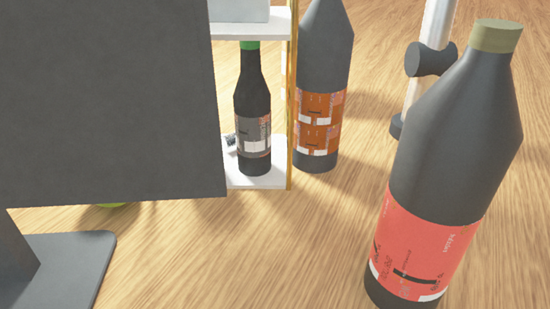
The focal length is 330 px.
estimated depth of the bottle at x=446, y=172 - 10.2 inches
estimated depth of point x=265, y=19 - 17.8 inches
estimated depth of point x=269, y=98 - 19.9 inches
